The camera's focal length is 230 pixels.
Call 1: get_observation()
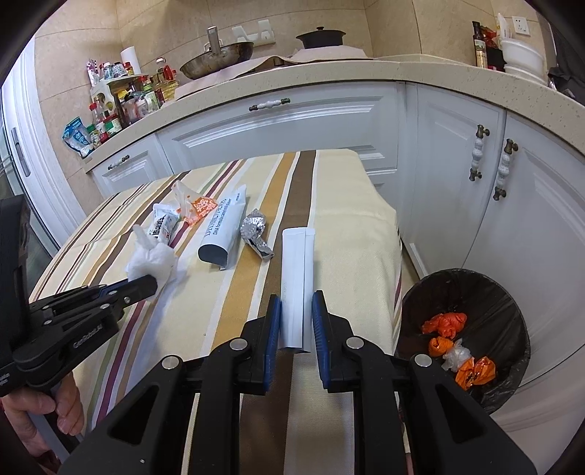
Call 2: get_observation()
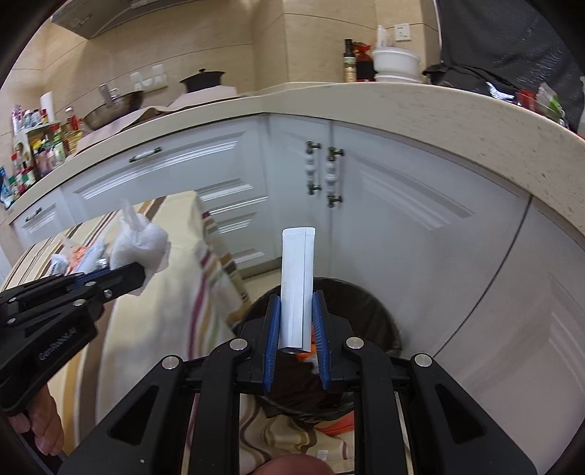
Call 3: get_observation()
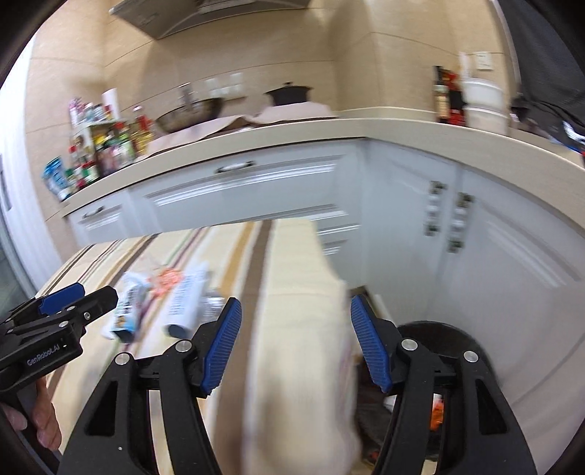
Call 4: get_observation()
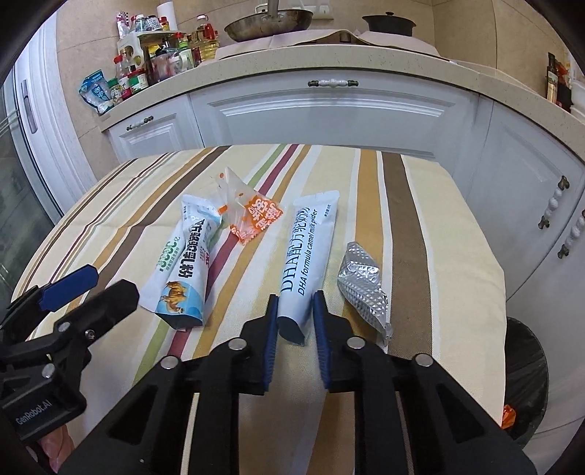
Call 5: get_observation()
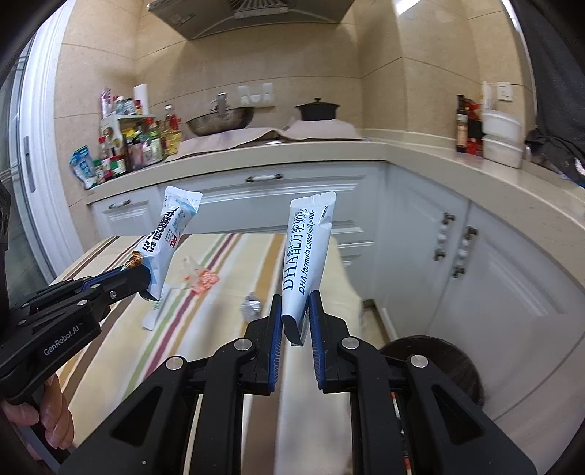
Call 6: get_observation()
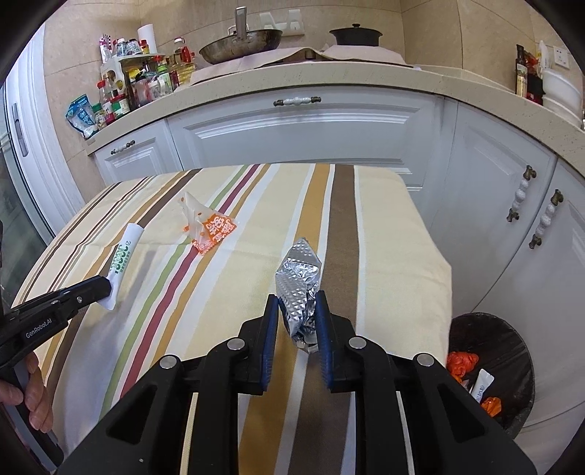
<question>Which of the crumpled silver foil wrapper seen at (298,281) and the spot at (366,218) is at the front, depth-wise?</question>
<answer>The crumpled silver foil wrapper seen at (298,281).</answer>
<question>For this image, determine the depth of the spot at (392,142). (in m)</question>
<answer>0.547 meters.</answer>
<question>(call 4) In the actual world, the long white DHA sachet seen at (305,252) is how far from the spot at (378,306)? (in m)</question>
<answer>0.056 meters.</answer>
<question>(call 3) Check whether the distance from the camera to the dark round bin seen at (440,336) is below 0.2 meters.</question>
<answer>No.</answer>
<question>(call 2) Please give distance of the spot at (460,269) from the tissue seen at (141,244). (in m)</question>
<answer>0.307 meters.</answer>
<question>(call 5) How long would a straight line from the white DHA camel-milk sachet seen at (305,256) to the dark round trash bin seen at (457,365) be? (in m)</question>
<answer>0.472 meters.</answer>
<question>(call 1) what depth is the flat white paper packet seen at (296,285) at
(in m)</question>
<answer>0.130 meters.</answer>
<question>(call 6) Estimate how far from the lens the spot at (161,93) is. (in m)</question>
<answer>0.558 meters.</answer>
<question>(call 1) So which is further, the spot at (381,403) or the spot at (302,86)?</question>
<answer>The spot at (302,86).</answer>
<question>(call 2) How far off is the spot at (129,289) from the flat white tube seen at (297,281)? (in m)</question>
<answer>0.111 meters.</answer>
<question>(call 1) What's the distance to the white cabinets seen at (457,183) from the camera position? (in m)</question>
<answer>0.414 meters.</answer>
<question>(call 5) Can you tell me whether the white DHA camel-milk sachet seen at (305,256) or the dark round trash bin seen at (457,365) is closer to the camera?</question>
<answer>The white DHA camel-milk sachet.</answer>
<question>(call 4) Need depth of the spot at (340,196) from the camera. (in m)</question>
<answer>0.223 meters.</answer>
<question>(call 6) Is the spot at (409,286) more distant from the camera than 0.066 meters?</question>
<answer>Yes.</answer>
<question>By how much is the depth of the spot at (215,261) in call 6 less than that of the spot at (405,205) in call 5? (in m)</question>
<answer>0.411 meters.</answer>
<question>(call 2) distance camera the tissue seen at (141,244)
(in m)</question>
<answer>0.125 meters.</answer>
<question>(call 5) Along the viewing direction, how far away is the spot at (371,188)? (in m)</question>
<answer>0.734 meters.</answer>
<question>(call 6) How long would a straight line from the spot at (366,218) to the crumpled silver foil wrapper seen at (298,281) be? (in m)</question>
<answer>0.141 meters.</answer>
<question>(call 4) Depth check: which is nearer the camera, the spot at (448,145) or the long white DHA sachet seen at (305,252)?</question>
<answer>The long white DHA sachet seen at (305,252).</answer>
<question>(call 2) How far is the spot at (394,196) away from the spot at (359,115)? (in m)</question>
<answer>0.121 meters.</answer>
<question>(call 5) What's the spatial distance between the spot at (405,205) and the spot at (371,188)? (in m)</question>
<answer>0.156 meters.</answer>
